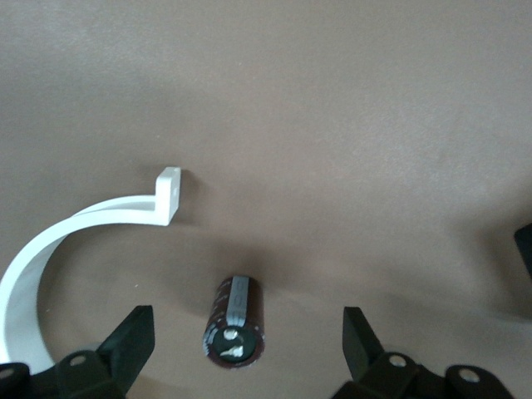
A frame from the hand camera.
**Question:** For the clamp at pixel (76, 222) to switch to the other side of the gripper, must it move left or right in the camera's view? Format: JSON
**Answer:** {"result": "right"}

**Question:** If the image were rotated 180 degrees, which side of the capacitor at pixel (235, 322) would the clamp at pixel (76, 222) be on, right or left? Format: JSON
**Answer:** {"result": "right"}

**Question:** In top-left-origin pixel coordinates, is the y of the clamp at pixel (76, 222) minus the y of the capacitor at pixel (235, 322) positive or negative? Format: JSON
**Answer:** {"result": "negative"}

